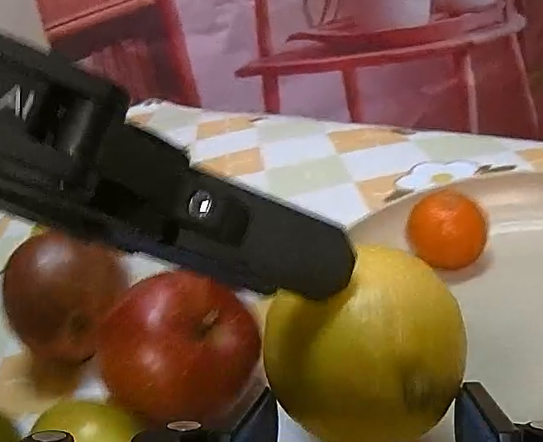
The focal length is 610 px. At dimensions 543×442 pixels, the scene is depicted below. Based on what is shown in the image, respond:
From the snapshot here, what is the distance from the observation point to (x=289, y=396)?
0.157 meters

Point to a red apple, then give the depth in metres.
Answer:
[176, 343], 0.208 metres

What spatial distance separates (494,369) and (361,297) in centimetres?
10.0

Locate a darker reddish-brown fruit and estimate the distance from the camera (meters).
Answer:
(58,293), 0.270 meters

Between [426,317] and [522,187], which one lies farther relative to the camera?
[522,187]

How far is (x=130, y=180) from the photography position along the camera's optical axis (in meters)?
0.112

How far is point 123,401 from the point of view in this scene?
0.212 meters

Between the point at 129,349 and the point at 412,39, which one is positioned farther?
the point at 412,39

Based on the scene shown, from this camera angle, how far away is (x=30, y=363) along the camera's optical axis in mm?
307

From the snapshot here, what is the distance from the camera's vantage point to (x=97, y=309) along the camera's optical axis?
0.909 feet

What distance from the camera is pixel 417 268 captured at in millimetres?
156

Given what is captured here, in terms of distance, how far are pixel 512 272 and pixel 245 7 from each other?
73.3cm

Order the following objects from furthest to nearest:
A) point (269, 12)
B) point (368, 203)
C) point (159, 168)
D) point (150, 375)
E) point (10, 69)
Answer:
point (269, 12), point (368, 203), point (150, 375), point (159, 168), point (10, 69)

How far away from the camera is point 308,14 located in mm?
900

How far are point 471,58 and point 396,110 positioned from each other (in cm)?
15.0

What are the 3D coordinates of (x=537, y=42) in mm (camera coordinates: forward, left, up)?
(920, -428, 300)

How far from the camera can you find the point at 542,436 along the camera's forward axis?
0.287 feet

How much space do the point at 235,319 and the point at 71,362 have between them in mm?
111

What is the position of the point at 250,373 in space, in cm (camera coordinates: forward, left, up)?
(22.5, 0.9, -5.6)
